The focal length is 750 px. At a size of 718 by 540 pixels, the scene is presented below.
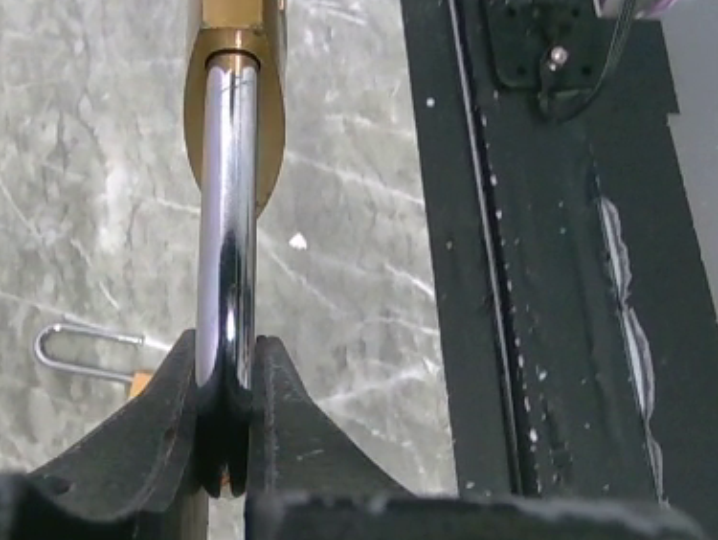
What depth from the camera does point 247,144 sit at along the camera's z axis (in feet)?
0.355

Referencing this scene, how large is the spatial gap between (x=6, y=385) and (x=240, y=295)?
29.9 cm

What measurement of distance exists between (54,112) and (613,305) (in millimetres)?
327

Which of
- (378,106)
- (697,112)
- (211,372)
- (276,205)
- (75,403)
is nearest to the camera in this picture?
(211,372)

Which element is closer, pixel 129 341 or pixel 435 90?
pixel 129 341

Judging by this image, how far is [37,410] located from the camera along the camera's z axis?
0.356 metres

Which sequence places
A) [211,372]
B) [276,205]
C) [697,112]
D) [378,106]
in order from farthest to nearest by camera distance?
[697,112]
[378,106]
[276,205]
[211,372]

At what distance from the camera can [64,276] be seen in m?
0.377

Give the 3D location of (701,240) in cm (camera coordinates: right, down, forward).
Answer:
(19.3, -1.7, 45.0)

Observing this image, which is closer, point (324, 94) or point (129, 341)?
point (129, 341)

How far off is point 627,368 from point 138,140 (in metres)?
0.293

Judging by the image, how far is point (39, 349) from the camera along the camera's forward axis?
1.186ft

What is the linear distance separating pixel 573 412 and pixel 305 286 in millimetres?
155

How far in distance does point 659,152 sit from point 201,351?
1.354 feet

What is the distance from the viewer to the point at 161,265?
389mm

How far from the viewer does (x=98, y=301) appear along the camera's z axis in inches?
14.84

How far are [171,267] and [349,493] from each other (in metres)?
0.331

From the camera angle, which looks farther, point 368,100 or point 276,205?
point 368,100

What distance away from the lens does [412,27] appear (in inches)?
18.49

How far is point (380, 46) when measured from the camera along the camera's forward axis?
0.452 metres

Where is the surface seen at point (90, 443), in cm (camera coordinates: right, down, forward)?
(-3.2, 2.1, 8.7)

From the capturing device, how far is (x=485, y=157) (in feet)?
1.453

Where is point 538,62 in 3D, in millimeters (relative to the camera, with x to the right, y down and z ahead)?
(105, -123, 456)
